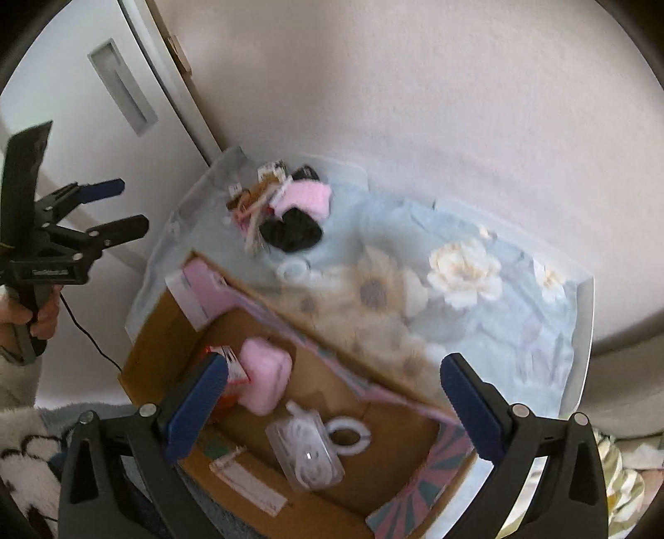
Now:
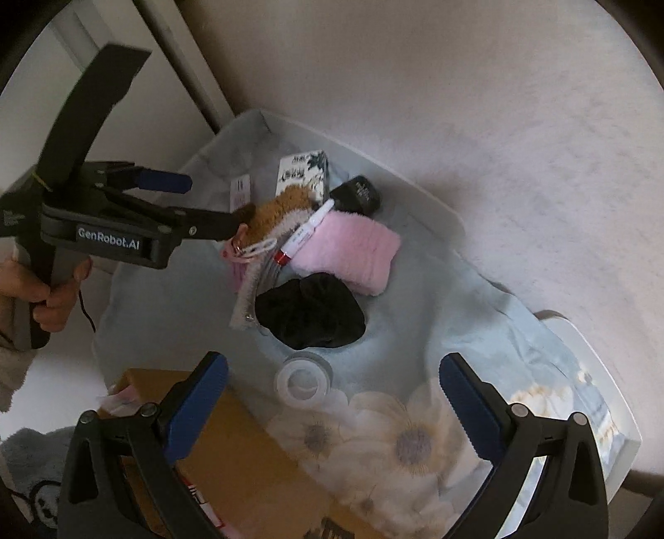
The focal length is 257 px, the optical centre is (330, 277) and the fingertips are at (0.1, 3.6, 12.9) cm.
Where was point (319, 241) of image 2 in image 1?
[287, 197]
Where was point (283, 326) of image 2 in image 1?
[276, 237]
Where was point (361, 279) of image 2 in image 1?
[315, 211]
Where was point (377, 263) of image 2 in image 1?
[323, 202]
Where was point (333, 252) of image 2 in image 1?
[296, 200]
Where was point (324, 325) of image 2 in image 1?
[298, 231]
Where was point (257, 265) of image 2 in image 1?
[256, 213]
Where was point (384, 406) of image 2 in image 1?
[344, 273]
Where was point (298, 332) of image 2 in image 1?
[285, 238]
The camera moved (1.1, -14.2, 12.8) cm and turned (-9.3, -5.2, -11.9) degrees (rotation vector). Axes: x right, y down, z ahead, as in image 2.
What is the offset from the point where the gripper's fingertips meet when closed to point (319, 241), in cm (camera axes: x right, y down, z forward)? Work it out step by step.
Match in image 1: (287, 197)
Lens distortion: small
With the camera's turn undone = (287, 197) rotated by (9.3, 5.2, 11.9) degrees = (331, 144)
Disparity in y = 144 - 241 = -97 px
Pixels from centre = 144 - 277 = -133 px
Depth = (focal length * move down - pixels from centre * move ahead) / disparity = (257 * (-14.2) - (-133) * 12.8) / (-97) = (-3649.4 - (-1702.4)) / (-97) = -1947 / (-97) = 20.1 cm
Right of the camera = (x - centre x) * depth / focal length = (319 - 330) * 20.1 / 257 = -0.9 cm
Down from the camera = (y - centre y) * depth / focal length = (241 - 277) * 20.1 / 257 = -2.8 cm
Offset = (right, down, depth) - fingertips = (-0.9, -2.8, 20.1) - (0.1, 3.6, 12.9) = (-1.0, -6.4, 7.2) cm
Would the fingertips close on that exact spot? no
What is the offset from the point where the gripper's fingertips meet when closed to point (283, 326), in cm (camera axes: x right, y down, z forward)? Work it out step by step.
Match in image 1: (276, 237)
Lens distortion: small
With the camera's turn undone = (276, 237) rotated by (9.3, 5.2, 11.9) degrees = (312, 186)
Disparity in y = 186 - 326 = -140 px
Pixels from centre = 186 - 277 = -91 px
Depth = (focal length * move down - pixels from centre * move ahead) / disparity = (257 * (-14.2) - (-91) * 12.8) / (-140) = (-3649.4 - (-1164.8)) / (-140) = -2484.6 / (-140) = 17.7 cm
Right of the camera = (x - centre x) * depth / focal length = (283 - 330) * 17.7 / 257 = -3.2 cm
Down from the camera = (y - centre y) * depth / focal length = (326 - 277) * 17.7 / 257 = 3.4 cm
Offset = (right, down, depth) - fingertips = (-3.2, 3.4, 17.7) - (0.1, 3.6, 12.9) = (-3.3, -0.2, 4.8) cm
Would the fingertips close on that exact spot? no
